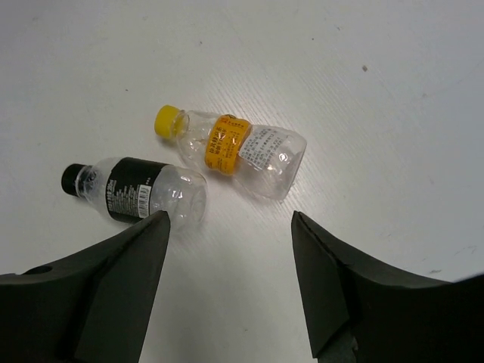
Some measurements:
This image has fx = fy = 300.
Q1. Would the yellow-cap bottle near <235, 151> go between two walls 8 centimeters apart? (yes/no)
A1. yes

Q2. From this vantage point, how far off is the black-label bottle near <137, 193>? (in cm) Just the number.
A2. 24.5

